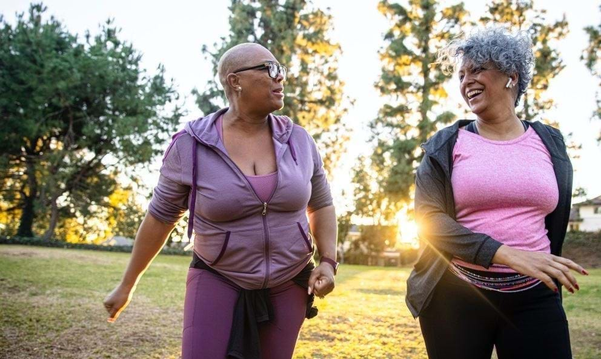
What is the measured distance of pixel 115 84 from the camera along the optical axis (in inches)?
1315

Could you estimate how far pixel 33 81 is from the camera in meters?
31.8

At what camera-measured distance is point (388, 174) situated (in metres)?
31.8

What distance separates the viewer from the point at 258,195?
2811mm

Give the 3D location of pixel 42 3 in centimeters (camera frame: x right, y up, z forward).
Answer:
(-1604, 1090, 3431)

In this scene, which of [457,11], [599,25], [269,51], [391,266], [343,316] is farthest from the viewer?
[391,266]

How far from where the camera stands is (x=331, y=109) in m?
32.8

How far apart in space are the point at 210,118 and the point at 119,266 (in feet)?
52.5

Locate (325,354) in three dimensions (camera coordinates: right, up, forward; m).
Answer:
(0.29, -2.04, 6.45)

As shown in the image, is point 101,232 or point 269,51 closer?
point 269,51

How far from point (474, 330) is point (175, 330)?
5.89 meters

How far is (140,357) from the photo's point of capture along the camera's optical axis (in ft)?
20.0

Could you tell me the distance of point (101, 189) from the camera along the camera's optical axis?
3628cm

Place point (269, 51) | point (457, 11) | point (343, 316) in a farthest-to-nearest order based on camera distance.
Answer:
point (457, 11), point (343, 316), point (269, 51)

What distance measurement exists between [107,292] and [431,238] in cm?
993

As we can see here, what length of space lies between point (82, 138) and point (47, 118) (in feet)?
7.55

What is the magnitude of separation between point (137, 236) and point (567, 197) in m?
2.25

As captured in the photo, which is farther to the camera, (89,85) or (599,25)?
(89,85)

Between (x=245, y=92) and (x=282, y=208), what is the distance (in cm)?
69

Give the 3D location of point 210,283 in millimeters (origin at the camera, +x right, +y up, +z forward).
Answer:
(-463, -533, 2844)

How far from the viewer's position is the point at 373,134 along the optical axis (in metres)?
37.0

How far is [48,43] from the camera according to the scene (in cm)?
3253

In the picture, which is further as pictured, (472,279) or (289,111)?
(289,111)
